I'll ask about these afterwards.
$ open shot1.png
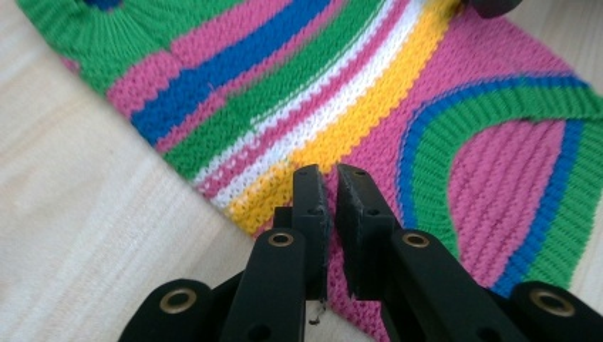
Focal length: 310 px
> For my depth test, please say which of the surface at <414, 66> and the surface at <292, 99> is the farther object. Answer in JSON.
{"answer": "surface at <414, 66>"}
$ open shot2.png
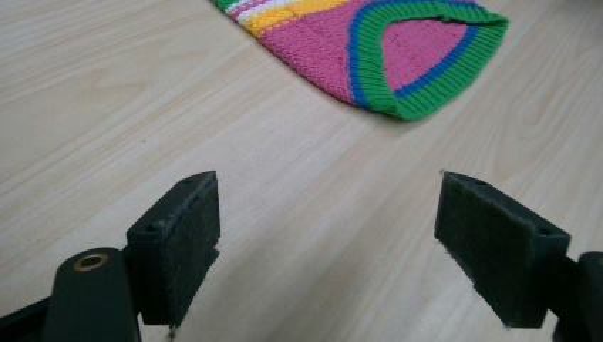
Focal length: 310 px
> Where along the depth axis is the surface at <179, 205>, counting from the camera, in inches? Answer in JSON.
{"answer_in": 2.9}
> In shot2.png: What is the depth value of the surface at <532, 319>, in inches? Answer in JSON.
{"answer_in": 2.7}
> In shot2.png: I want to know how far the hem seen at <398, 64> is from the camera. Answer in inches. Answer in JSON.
{"answer_in": 7.7}
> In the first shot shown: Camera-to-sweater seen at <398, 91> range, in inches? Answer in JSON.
{"answer_in": 5.0}
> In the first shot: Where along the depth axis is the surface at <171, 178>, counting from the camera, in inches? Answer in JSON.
{"answer_in": 4.5}
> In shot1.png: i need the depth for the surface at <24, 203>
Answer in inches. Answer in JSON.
{"answer_in": 4.2}
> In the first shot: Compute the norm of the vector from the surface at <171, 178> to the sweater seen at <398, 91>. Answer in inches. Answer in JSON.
{"answer_in": 3.8}
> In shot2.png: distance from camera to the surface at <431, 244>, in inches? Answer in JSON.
{"answer_in": 5.5}
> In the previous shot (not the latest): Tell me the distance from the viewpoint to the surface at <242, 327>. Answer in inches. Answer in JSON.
{"answer_in": 1.9}
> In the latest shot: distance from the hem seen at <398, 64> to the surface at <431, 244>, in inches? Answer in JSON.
{"answer_in": 4.5}
